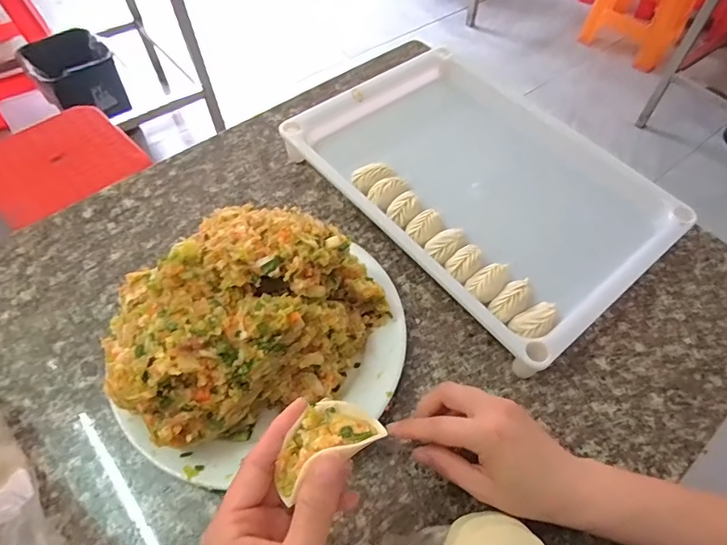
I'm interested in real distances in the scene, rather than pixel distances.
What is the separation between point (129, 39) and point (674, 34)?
208.4cm

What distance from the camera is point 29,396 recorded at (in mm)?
415

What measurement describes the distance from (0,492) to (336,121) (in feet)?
1.474

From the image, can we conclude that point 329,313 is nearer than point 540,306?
Yes

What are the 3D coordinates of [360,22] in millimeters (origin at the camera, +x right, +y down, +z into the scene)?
(-5, -1128, 2172)

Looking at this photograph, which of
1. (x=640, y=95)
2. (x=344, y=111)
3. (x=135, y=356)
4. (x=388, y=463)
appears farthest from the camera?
(x=640, y=95)

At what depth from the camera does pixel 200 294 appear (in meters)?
0.339

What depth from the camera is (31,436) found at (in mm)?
396

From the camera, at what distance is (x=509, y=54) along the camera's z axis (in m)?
2.049

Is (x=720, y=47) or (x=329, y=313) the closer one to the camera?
(x=329, y=313)

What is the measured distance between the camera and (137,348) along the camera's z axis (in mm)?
330

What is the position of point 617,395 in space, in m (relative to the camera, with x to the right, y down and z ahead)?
(0.229, 0.111, 0.400)

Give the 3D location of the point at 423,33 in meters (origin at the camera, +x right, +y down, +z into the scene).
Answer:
(0.273, -1.062, 2.121)

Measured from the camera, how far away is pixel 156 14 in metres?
1.603

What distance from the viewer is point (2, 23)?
6.315ft

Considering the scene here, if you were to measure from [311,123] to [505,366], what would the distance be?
340 millimetres

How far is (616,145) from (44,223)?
186.7 centimetres

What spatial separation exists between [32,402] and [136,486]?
12.3 cm

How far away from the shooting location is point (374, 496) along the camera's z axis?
0.361 m

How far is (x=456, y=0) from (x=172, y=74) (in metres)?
1.260

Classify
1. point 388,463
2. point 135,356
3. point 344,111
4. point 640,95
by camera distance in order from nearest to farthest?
point 135,356
point 388,463
point 344,111
point 640,95

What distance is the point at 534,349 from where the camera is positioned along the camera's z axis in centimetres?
38.0
